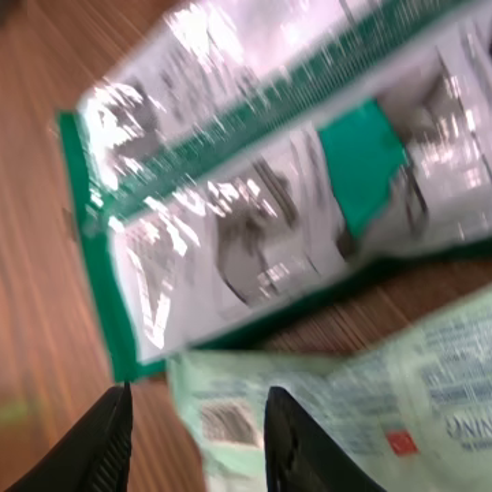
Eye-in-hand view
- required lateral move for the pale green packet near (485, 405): right
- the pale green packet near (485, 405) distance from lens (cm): 9.5
